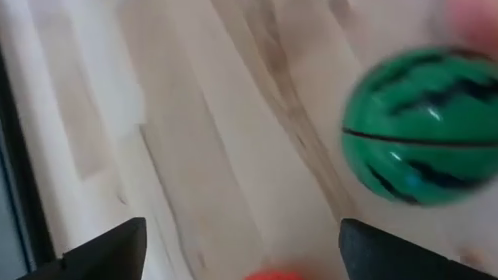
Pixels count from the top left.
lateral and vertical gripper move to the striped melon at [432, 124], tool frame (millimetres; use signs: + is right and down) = (65, -34)
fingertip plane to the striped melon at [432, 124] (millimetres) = 13
